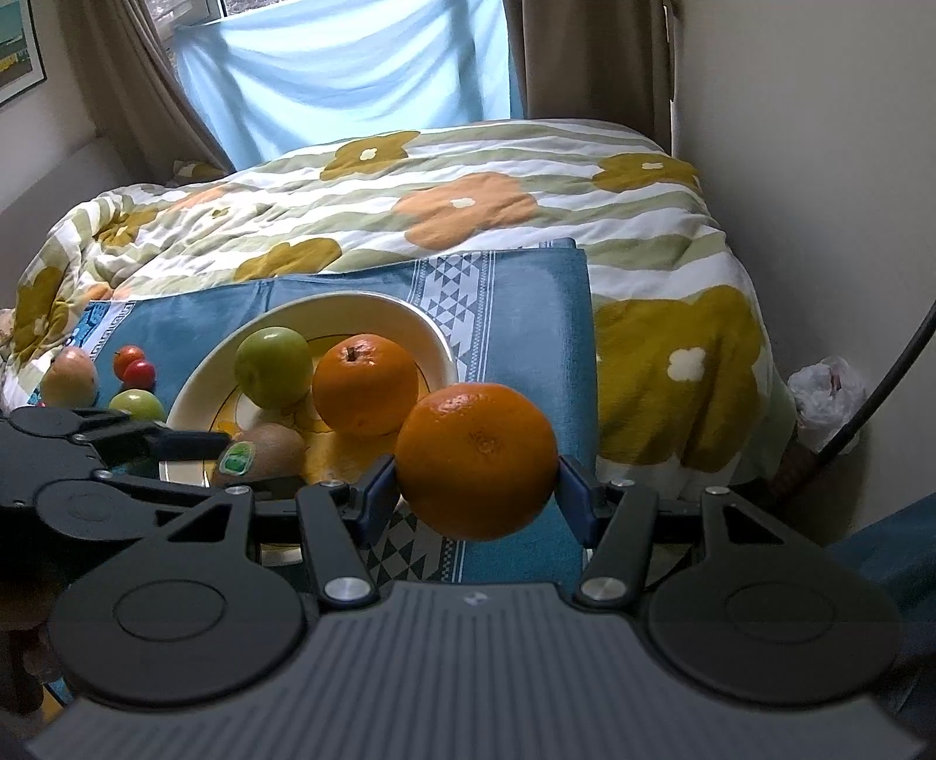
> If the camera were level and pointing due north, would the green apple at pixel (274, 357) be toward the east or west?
west
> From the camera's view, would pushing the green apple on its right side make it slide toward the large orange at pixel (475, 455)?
no
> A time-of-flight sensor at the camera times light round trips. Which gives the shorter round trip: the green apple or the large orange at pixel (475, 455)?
the large orange
